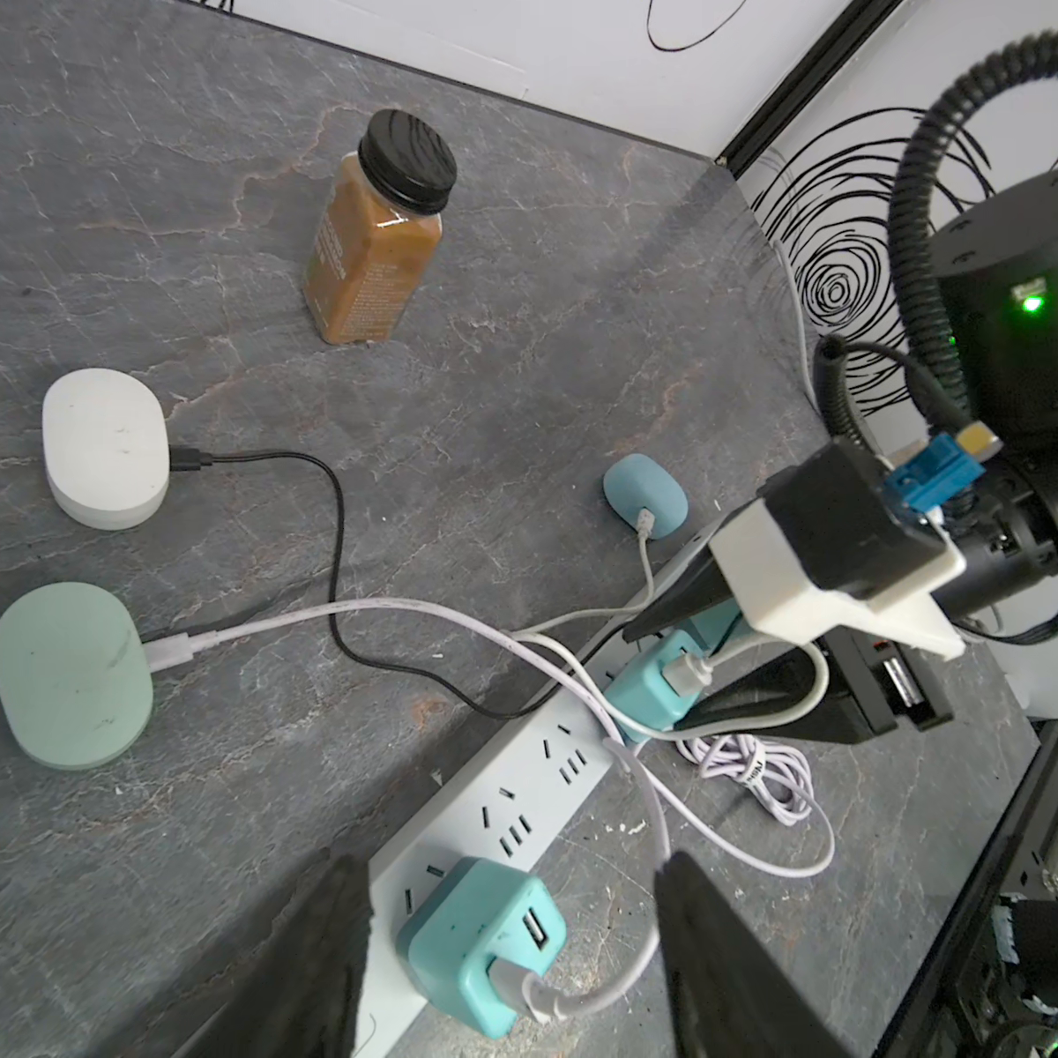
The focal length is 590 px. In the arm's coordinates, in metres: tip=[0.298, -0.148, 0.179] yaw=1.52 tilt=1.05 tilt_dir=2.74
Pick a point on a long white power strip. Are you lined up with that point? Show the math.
Long white power strip: at (525, 784)
Spot straight below the gripper: (277, 867)
Error right in the image ≈ 0.095 m
Error up in the image ≈ 0.031 m
Image right, in the arm's axes = (cos(yaw), sin(yaw)) = (cos(1.52), sin(1.52)) = (0.051, 0.999)
Image up, in the arm's axes = (-sin(yaw), cos(yaw)) = (-0.999, 0.051)
Move = error right × image right + error up × image up = 0.095 × (0.051, 0.999) + 0.031 × (-0.999, 0.051) = (-0.026, 0.096) m
Goal = tip + move = (0.298, -0.148) + (-0.026, 0.096) = (0.272, -0.052) m
Length of the move = √((-0.026)² + 0.096²) = 0.099 m
Lined up (within 0.02 m)? 0.099 ≥ 0.02, so no
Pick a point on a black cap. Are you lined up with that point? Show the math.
Black cap: at (406, 160)
Spot straight below the gripper: (277, 867)
Error right in the image ≈ -0.012 m (measured parallel to the ground, though from here the point appears right of the landing spot)
Error up in the image ≈ 0.256 m
Image right, in the arm's axes = (cos(yaw), sin(yaw)) = (cos(1.52), sin(1.52)) = (0.051, 0.999)
Image up, in the arm's axes = (-sin(yaw), cos(yaw)) = (-0.999, 0.051)
Move = error right × image right + error up × image up = -0.012 × (0.051, 0.999) + 0.256 × (-0.999, 0.051) = (-0.256, 0.001) m
Goal = tip + move = (0.298, -0.148) + (-0.256, 0.001) = (0.042, -0.147) m
Length of the move = √((-0.256)² + 0.001²) = 0.256 m
Lined up (within 0.02 m)? 0.256 ≥ 0.02, so no
